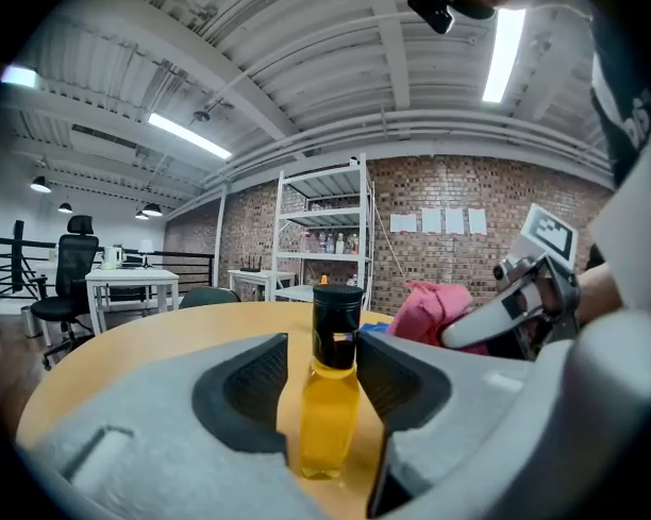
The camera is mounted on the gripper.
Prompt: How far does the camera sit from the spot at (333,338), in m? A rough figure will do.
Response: 0.1 m

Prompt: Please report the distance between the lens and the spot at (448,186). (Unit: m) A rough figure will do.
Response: 1.5 m

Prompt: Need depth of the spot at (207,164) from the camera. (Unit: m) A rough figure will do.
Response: 2.4 m

